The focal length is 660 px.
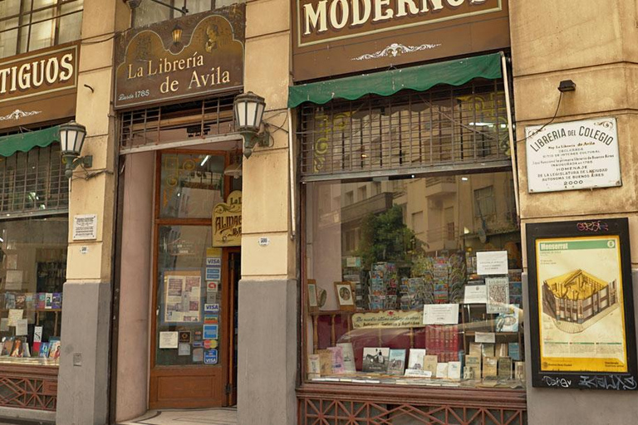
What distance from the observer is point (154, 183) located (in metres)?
10.5

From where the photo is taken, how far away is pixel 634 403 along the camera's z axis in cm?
618

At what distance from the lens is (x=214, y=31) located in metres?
8.86

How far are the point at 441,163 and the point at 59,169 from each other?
5.95 meters

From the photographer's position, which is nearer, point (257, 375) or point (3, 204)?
point (257, 375)

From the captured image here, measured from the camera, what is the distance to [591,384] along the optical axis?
6.34 metres

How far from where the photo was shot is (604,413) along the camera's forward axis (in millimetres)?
6297

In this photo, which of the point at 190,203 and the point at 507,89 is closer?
the point at 507,89

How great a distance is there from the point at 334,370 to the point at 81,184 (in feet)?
14.9

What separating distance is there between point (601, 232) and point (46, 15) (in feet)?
29.7

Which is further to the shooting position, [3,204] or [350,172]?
[3,204]

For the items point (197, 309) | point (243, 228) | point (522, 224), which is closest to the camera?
point (522, 224)

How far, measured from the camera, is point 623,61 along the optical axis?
6.66m

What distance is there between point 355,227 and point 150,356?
403 cm

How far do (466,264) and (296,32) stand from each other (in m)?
3.57

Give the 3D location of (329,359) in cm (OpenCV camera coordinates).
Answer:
(13, 183, 814)

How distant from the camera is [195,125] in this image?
9.18 metres

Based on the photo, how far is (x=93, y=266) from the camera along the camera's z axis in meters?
9.22

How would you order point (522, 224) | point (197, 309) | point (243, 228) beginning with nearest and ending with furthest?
point (522, 224)
point (243, 228)
point (197, 309)

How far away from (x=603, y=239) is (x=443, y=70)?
2476mm

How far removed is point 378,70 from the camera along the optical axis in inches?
308

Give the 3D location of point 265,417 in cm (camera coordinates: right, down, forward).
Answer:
(-63, 243, 778)

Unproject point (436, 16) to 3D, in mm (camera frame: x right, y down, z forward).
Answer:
(1356, -2267, 7582)
